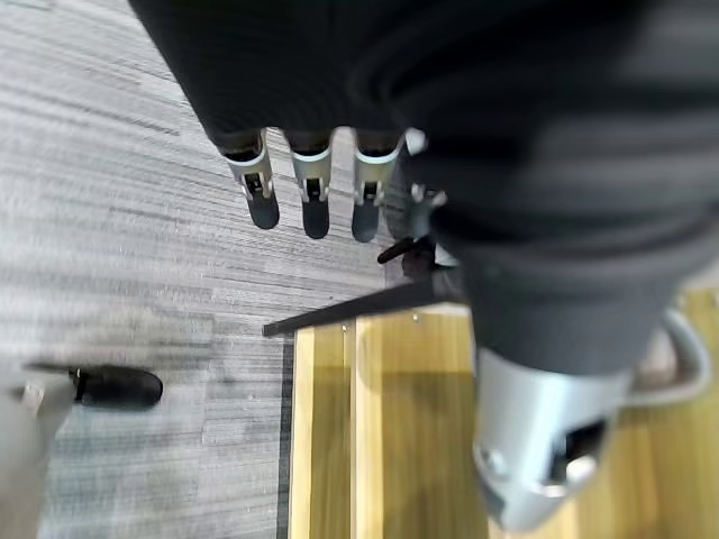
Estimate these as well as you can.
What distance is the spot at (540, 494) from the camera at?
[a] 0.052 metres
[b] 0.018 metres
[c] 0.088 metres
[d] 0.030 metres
[c]
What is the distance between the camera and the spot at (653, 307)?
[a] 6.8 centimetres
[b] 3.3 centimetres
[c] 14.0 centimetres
[a]
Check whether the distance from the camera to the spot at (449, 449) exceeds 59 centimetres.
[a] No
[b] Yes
[a]
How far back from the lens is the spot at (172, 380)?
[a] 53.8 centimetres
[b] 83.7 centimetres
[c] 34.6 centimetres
[a]
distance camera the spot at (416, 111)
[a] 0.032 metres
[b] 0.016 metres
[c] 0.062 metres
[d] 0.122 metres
[c]
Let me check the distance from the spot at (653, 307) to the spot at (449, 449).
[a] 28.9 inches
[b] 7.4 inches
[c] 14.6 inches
[c]
